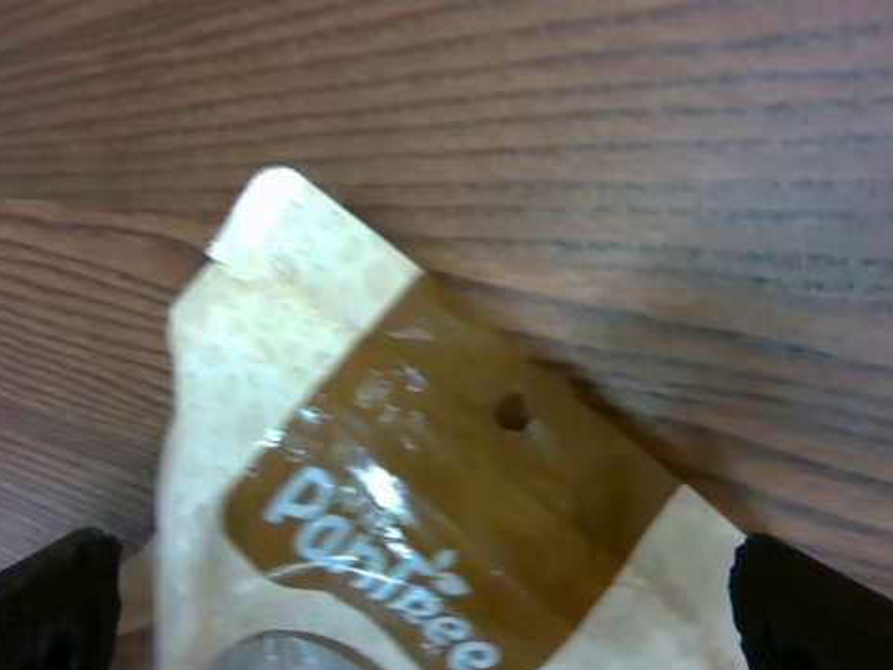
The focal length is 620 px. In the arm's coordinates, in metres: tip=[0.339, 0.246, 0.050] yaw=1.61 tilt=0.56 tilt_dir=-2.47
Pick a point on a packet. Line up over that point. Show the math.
Packet: pixel (426, 528)
Going straight down, the gripper lands at: (479, 523)
Gap right in the image ~ -0.010 m
Gap up in the image ~ -0.002 m
Image right, in the arm's axes = (cos(yaw), sin(yaw)) = (cos(1.61), sin(1.61)) = (-0.039, 0.999)
Image up, in the arm's axes = (-sin(yaw), cos(yaw)) = (-0.999, -0.039)
Move = gap right * image right + gap up * image up = -0.010 * (-0.039, 0.999) + (-0.002) * (-0.999, -0.039) = (0.002, -0.010) m
Goal = tip + move = (0.339, 0.246) + (0.002, -0.010) = (0.341, 0.236) m
Distance to move = sqrt(0.002**2 + (-0.010)**2) = 0.010 m
Lined up before moving (within 0.02 m)? 0.010 < 0.02, so yes
